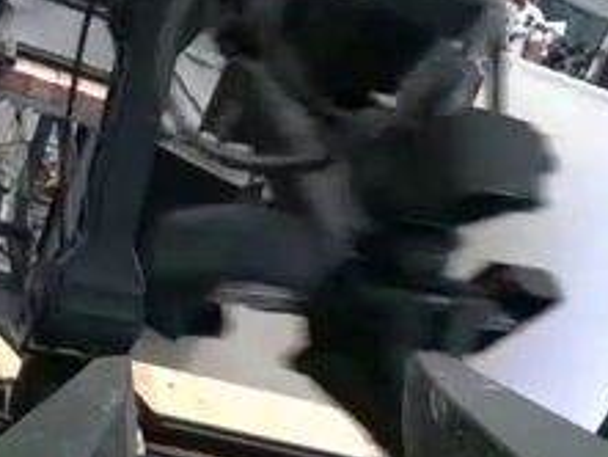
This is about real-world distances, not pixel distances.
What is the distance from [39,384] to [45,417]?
0.584 m

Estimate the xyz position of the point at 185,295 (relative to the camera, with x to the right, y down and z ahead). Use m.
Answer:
(-0.044, 0.025, 0.325)

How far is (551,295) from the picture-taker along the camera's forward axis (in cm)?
42.0

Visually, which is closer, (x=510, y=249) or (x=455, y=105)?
(x=455, y=105)

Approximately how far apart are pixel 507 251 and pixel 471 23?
0.199 metres

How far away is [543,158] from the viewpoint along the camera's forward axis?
0.370 meters

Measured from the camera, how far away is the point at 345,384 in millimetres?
363

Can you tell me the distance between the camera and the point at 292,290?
34.4 cm

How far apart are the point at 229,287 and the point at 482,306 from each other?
4.67 inches

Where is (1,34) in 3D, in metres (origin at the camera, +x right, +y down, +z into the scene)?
(-0.661, -0.425, 1.893)

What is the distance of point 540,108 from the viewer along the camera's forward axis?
1.697ft

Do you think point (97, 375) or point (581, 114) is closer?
point (97, 375)

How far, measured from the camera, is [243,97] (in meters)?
0.422

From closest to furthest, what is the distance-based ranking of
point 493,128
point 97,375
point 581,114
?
1. point 97,375
2. point 493,128
3. point 581,114

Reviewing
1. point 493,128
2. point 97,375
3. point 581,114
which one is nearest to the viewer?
point 97,375

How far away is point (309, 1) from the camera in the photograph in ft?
1.264

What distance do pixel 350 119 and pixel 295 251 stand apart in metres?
0.075

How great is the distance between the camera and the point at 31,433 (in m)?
0.079

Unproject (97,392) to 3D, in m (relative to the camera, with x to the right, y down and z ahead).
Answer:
(-0.022, 0.017, 0.091)

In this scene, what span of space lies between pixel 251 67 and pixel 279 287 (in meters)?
0.128

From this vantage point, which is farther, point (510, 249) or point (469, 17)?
point (510, 249)

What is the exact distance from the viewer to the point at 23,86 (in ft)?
6.026
